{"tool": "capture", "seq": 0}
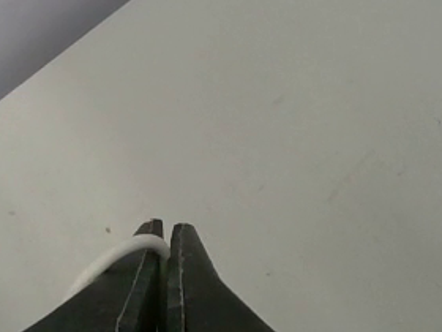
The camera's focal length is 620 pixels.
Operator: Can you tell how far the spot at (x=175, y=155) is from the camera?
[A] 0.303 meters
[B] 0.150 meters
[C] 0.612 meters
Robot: [C]
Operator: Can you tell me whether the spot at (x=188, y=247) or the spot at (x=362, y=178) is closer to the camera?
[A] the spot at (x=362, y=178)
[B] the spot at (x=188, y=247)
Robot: [B]
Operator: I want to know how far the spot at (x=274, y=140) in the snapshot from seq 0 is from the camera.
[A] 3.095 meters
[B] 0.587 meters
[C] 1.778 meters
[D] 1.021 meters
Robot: [B]
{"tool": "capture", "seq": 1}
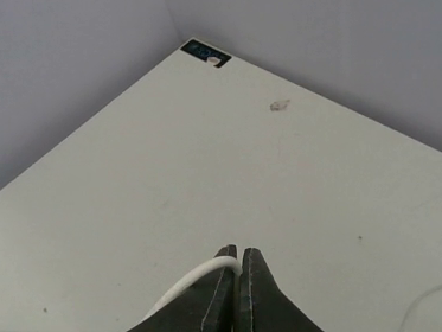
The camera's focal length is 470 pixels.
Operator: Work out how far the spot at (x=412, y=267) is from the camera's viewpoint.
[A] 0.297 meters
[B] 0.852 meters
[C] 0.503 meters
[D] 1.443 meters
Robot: [C]
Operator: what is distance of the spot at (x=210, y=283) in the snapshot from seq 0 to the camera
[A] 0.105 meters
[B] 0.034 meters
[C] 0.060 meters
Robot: [A]
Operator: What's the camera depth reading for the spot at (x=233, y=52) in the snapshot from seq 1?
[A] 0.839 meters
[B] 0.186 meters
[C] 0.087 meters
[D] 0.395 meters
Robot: [A]
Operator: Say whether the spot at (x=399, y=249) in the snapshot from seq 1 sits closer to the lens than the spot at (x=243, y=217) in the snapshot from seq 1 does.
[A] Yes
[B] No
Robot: [A]
